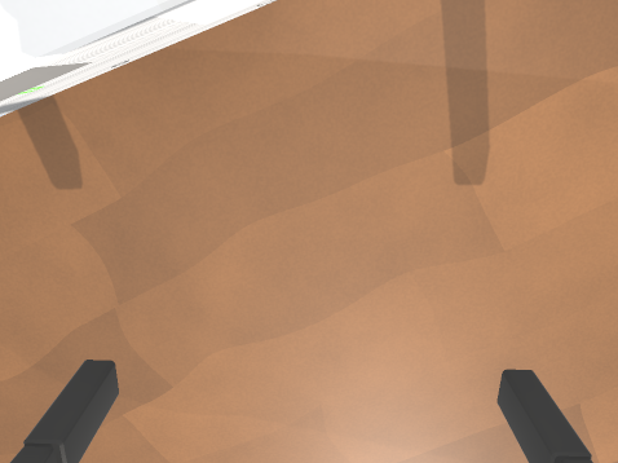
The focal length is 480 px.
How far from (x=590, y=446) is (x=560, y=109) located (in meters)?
0.110

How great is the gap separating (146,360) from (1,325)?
42 millimetres

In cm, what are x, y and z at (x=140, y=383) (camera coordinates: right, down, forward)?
(-5.1, 4.6, 14.4)

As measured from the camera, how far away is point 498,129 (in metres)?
0.116

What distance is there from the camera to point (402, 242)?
127 millimetres

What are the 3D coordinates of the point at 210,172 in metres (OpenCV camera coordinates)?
(-0.025, -0.015, 0.120)

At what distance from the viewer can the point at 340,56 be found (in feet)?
0.361

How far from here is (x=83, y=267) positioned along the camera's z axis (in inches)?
5.10

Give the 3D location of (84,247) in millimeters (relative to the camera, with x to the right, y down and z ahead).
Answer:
(-60, 4, 128)

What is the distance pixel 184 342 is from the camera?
0.455 feet

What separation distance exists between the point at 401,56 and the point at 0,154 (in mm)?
101

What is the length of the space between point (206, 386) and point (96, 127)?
80 millimetres

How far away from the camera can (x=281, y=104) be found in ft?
0.374

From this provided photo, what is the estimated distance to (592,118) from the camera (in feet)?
0.378

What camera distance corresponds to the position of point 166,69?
0.364ft

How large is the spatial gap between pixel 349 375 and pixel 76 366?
0.081 meters

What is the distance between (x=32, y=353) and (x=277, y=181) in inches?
3.52

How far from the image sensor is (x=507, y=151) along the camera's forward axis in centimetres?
11.8
